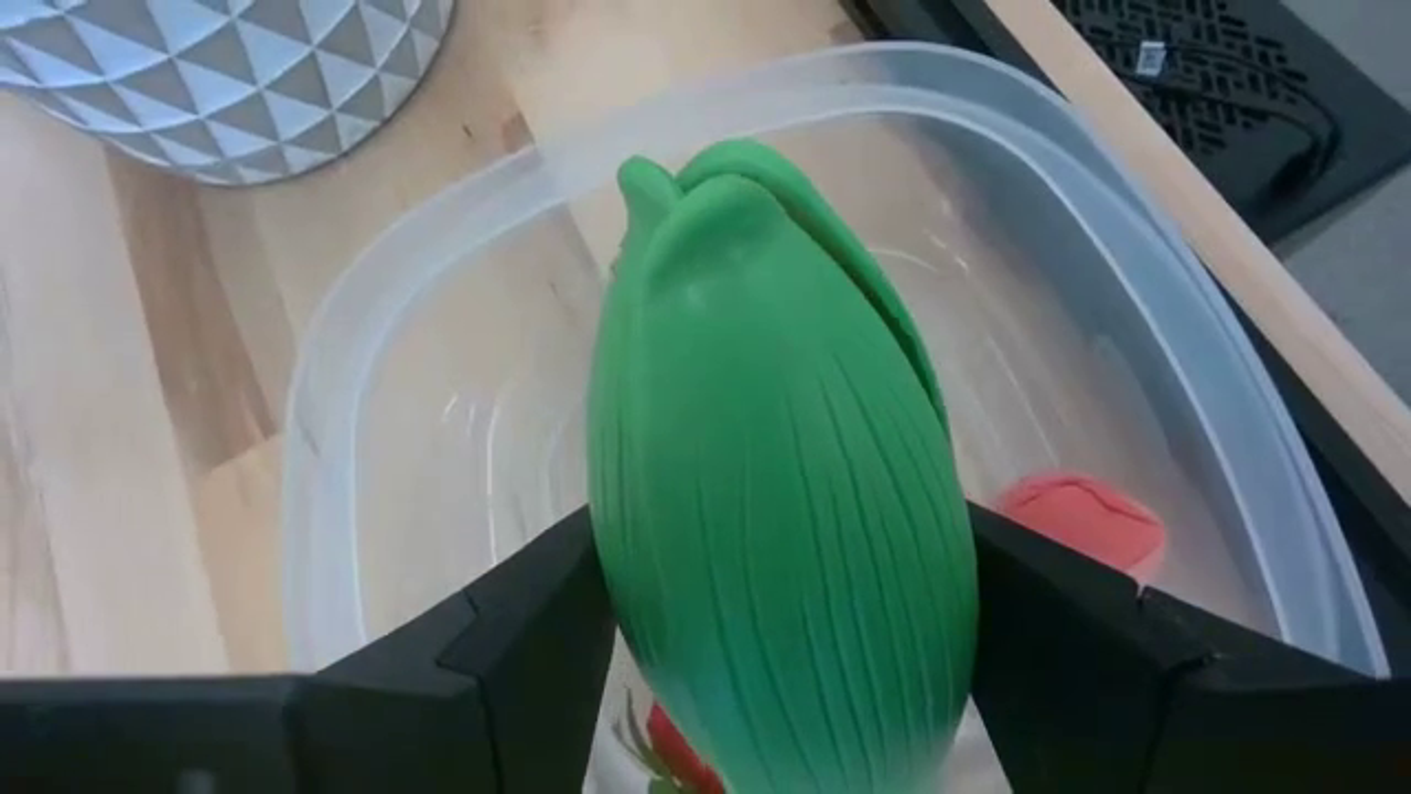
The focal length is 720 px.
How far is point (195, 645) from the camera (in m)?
0.186
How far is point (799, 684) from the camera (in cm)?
7.6
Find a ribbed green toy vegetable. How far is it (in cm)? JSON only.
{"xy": [785, 548], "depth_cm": 7.3}
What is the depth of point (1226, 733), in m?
0.052
